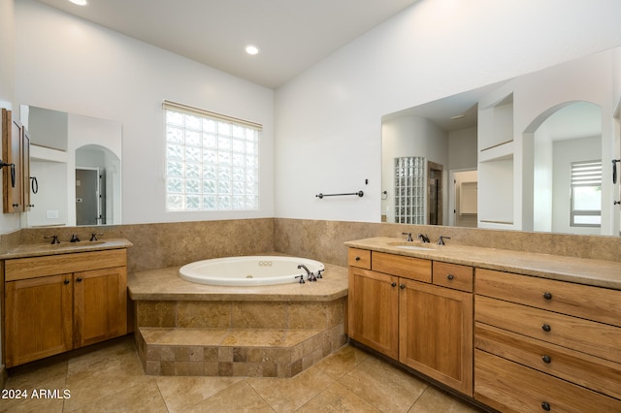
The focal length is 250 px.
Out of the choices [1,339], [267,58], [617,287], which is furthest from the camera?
[267,58]

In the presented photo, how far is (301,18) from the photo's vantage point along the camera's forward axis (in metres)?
2.36

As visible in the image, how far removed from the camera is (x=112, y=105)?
2.50 metres

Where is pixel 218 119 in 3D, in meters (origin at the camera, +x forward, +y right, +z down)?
(3.21, -1.16, -1.10)

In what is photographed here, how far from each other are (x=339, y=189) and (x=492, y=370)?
6.47 ft

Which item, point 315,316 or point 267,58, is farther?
point 267,58

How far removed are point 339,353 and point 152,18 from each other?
11.1 feet

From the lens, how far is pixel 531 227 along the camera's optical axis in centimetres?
164

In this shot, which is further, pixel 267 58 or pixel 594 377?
pixel 267 58

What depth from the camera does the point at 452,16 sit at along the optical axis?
200 cm

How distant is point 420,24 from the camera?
218cm

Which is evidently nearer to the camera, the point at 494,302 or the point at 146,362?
the point at 494,302

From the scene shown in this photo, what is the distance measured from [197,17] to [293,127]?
1537 mm

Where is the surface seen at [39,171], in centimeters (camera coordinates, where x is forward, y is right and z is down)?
(212, -227, -30)

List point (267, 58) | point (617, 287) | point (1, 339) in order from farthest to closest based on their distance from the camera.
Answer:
point (267, 58), point (1, 339), point (617, 287)

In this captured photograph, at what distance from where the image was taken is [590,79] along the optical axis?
1.45 metres

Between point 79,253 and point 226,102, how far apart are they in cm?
226

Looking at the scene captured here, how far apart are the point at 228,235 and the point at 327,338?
1.84 m

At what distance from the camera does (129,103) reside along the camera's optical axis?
259cm

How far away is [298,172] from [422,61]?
184cm

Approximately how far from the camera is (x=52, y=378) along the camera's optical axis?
176cm

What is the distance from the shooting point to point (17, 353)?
1.72 meters

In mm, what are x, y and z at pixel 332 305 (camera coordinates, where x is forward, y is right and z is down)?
(2070, 178, 811)
